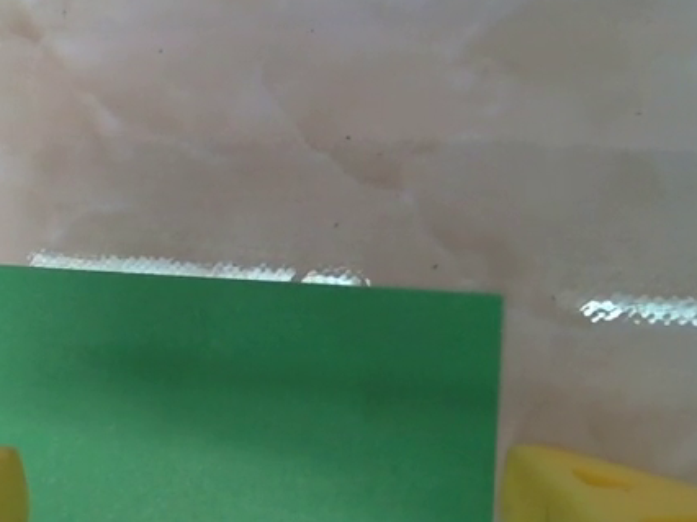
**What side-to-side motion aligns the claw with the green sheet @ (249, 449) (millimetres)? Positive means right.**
-2

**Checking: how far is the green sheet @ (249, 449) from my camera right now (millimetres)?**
103

